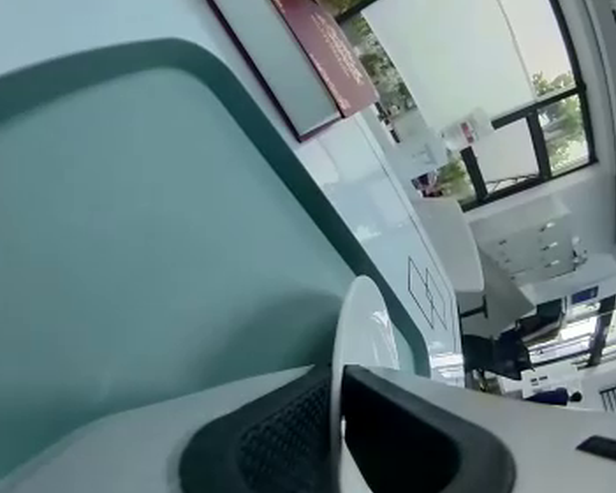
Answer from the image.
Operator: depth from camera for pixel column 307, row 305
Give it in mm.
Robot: 157 mm
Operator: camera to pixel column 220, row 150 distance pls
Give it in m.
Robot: 0.141 m
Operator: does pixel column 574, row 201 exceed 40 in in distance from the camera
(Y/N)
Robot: Y
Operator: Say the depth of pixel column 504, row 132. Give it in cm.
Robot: 232.3 cm
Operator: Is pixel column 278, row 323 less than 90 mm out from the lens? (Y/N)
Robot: N
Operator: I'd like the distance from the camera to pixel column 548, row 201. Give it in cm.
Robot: 218.9 cm
